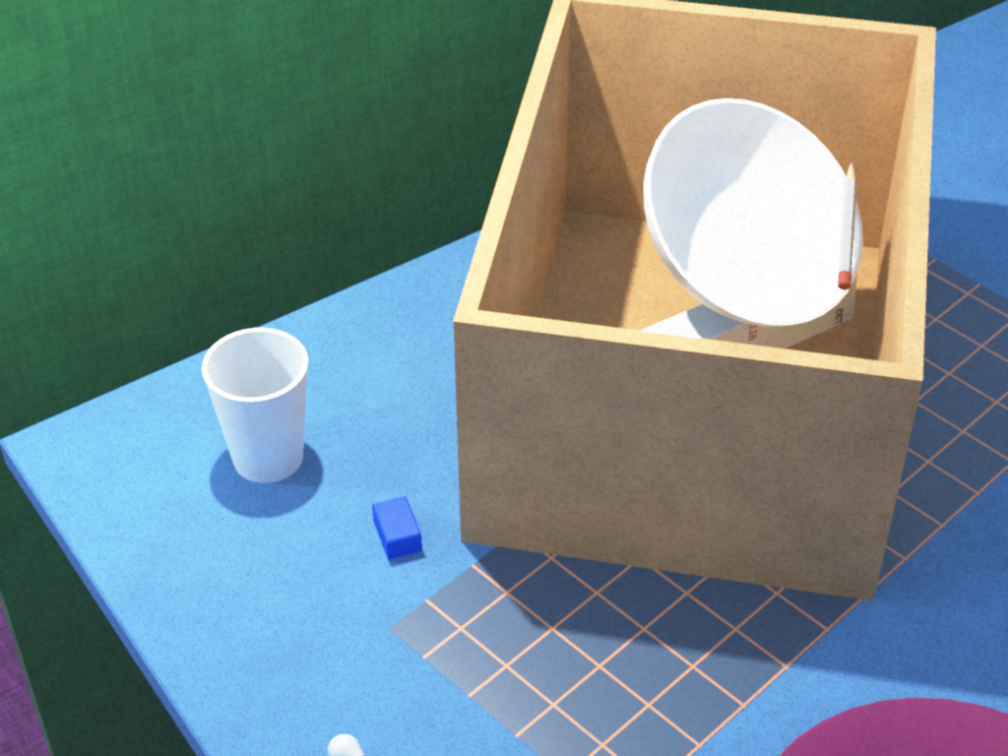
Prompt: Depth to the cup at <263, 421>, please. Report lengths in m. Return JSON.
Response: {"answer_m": 1.30}

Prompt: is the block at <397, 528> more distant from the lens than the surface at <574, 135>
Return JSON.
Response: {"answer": false}

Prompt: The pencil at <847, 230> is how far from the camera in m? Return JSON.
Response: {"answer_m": 1.34}

